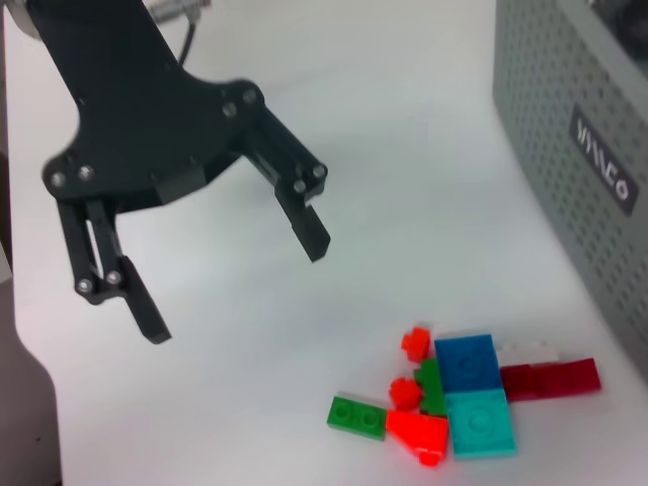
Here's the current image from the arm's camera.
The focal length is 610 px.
Checking the blue block near (467, 361) against the spot at (482, 197), the one with less depth is the blue block near (467, 361).
The blue block near (467, 361) and the spot at (279, 73) are 11 inches apart.
Straight-line distance, the spot at (371, 76) to the spot at (472, 404): 10 inches.
The spot at (285, 426) sits 14 inches from the camera.
Between the spot at (279, 73) and the spot at (472, 404), the lens is nearest to the spot at (472, 404).
Measured from the camera, the spot at (371, 76) is 18 inches away.
From the lens, the spot at (393, 404) is about 13 inches away.
